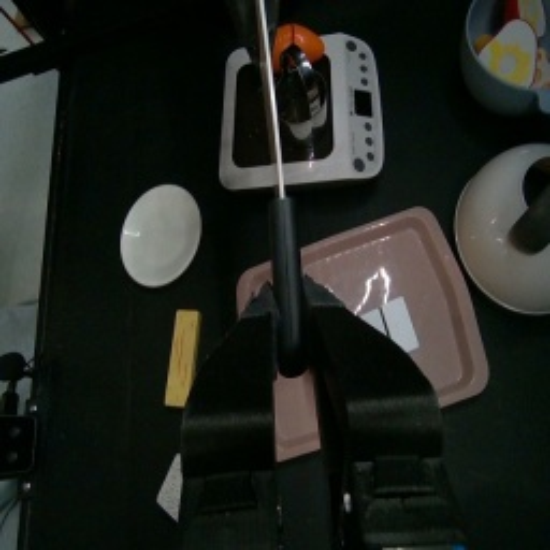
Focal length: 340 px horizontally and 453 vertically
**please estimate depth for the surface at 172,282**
43.4 centimetres

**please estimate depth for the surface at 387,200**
41.1 centimetres

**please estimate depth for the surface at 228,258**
42.8 centimetres

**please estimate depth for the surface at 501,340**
35.2 centimetres

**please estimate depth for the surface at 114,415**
40.3 centimetres

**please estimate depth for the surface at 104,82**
54.6 centimetres

